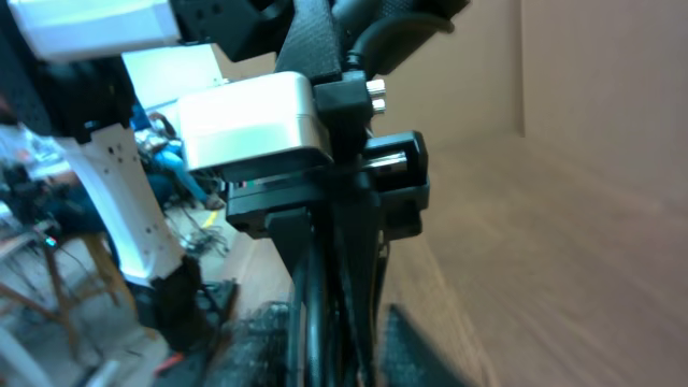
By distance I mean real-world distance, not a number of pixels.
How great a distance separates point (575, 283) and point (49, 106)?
2.080ft

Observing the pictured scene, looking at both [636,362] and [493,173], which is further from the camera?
[493,173]

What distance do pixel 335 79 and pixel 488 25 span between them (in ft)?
3.21

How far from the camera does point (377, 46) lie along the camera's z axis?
17.0 centimetres

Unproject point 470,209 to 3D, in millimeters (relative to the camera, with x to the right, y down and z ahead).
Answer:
(257, 34, 695)

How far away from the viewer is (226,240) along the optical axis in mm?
2764

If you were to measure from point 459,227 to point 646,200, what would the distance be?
0.30 m

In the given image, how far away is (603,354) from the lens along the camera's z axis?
0.37 m

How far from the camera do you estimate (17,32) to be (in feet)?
0.96

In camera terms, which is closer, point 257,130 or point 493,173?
point 257,130

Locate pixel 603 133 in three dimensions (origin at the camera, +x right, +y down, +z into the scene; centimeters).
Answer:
(50.4, -11.1, 66.4)

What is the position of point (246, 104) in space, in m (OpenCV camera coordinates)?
(-0.026, -0.024, 0.097)

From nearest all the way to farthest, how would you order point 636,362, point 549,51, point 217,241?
point 636,362 → point 549,51 → point 217,241

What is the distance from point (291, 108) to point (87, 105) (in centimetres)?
35.2

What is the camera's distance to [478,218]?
656mm

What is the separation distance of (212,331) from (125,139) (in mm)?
309

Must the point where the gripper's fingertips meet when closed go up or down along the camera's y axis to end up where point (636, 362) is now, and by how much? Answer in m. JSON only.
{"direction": "down", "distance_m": 0.139}

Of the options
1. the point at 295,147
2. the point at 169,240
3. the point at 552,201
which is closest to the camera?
the point at 295,147

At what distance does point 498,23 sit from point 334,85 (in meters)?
0.99

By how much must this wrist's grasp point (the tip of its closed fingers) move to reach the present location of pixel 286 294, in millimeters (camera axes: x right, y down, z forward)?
(-96, 144, 515)

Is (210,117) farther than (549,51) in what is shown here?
No

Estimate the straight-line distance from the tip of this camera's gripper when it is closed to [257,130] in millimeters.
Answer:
56

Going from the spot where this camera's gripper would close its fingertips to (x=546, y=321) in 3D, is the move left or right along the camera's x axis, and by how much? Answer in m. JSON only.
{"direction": "right", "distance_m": 0.250}

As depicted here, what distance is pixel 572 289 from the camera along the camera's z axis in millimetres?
453

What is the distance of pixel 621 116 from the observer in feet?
2.02

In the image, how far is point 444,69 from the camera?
943 mm

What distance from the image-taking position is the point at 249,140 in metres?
0.10
